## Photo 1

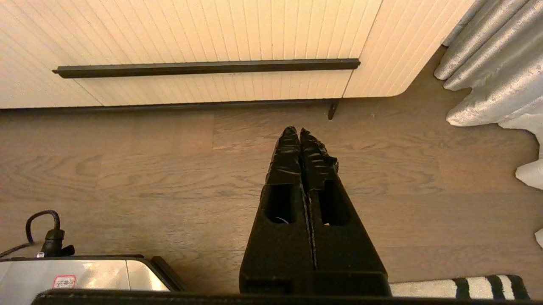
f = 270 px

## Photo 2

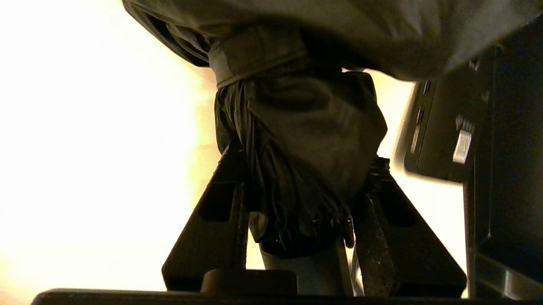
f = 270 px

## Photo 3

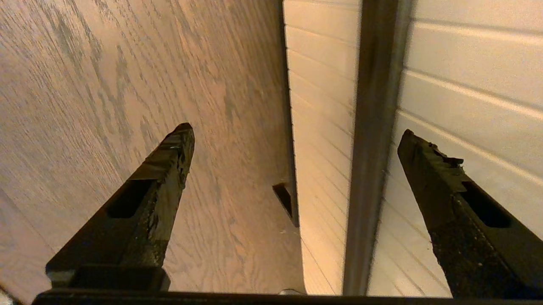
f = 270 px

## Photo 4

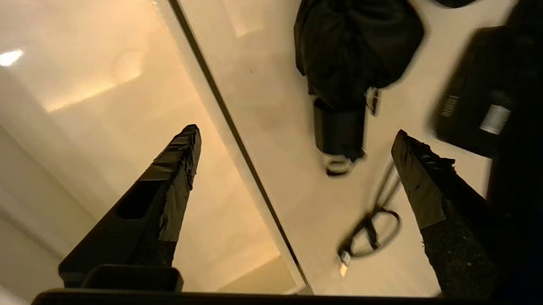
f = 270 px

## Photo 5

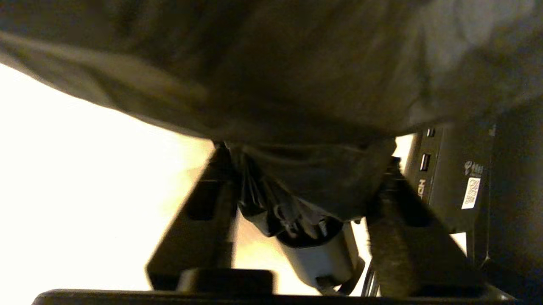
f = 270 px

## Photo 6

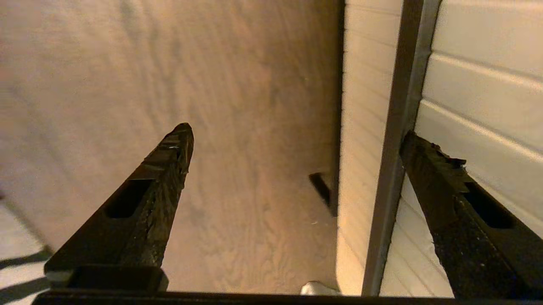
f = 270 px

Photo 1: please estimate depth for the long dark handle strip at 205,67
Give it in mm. 532 mm
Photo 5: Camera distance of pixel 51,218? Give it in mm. 179 mm
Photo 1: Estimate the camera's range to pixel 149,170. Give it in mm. 746 mm
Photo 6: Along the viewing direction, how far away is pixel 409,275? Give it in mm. 223 mm
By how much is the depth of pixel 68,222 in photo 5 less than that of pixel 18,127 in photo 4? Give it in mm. 69 mm
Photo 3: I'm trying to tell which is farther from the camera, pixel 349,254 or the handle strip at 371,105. pixel 349,254
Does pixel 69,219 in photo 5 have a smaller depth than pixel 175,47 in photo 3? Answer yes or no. yes
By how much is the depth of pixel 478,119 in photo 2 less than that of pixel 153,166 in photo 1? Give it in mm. 469 mm
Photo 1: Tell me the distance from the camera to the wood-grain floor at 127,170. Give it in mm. 748 mm
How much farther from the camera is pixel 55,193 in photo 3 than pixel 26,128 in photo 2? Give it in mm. 152 mm
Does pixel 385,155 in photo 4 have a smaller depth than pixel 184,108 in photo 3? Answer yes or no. yes
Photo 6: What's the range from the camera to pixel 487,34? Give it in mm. 129 mm
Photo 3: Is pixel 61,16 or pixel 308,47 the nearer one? pixel 308,47
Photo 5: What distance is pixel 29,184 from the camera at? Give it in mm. 171 mm
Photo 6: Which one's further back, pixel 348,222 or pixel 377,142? pixel 348,222
